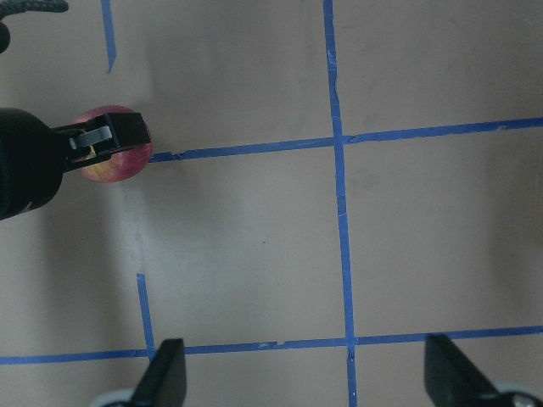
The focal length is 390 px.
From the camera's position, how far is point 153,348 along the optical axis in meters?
0.49

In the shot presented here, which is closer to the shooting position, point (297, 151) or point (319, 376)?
point (297, 151)

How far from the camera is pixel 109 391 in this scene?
1.659 feet

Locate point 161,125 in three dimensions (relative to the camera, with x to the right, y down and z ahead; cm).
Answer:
(-12.8, -9.0, 45.2)

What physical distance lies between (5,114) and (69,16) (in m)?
0.24

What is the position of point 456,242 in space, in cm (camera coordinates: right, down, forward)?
(21.2, 4.6, 45.5)

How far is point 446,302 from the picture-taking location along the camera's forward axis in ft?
1.53

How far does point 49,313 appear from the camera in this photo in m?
0.49

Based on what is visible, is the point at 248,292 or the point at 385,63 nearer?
the point at 385,63

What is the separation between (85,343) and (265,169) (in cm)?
31.9

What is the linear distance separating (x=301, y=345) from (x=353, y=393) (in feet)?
0.29

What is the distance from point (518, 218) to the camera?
0.45 m

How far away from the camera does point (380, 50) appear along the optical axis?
1.406 feet

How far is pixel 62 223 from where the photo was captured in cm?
47.6

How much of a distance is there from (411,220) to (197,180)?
252mm

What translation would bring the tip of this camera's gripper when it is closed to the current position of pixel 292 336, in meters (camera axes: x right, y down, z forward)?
(0.011, 0.105, 0.322)

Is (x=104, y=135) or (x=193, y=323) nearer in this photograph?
(x=104, y=135)

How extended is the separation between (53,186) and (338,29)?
32.2 cm

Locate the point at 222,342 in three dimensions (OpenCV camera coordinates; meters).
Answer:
(-0.062, 0.171, 0.488)

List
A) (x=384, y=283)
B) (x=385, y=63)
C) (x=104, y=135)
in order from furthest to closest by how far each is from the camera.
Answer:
(x=384, y=283) > (x=385, y=63) > (x=104, y=135)

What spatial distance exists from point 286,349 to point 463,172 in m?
0.29

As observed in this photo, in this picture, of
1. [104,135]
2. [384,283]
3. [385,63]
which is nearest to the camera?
[104,135]

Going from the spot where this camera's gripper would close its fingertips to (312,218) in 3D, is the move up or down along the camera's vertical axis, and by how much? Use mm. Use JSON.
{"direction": "up", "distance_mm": 40}

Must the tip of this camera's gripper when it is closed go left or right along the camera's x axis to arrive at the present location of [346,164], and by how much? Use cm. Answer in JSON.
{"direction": "right", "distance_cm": 7.1}

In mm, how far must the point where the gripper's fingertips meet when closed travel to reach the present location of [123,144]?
231

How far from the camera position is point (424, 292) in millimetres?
466

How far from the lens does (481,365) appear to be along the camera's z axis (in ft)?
1.56
